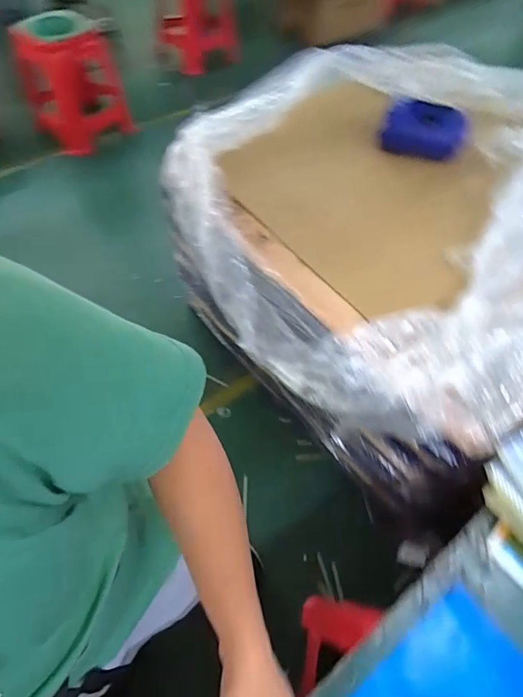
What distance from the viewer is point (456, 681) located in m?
0.517

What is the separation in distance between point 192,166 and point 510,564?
3.265 feet

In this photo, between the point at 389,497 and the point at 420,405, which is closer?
the point at 420,405

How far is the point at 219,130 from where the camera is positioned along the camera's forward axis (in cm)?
110.9

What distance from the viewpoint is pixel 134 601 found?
0.450m

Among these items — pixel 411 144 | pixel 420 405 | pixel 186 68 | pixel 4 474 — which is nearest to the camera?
pixel 4 474

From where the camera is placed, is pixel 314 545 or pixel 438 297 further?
pixel 314 545

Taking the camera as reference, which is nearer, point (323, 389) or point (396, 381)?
point (396, 381)

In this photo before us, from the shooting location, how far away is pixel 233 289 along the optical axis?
0.986m

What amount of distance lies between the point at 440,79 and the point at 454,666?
1.402m

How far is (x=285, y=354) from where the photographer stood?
950 millimetres

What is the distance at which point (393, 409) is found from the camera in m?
0.764

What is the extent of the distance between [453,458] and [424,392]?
134 millimetres

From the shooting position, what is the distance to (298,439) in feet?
4.525

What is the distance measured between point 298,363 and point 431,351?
0.272 meters

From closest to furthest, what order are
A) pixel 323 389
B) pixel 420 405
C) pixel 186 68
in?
pixel 420 405
pixel 323 389
pixel 186 68

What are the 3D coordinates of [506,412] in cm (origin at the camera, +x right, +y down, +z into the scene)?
(40.8, 10.7, 71.2)

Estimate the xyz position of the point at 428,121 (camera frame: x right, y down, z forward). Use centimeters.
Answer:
(43.6, -59.3, 111.5)

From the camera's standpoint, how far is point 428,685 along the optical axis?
1.704ft

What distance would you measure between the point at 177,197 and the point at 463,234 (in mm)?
656

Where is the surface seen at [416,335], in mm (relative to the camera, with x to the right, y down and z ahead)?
(289, -24, 797)

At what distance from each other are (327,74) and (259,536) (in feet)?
4.308

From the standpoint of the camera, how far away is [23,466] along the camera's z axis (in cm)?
18.0
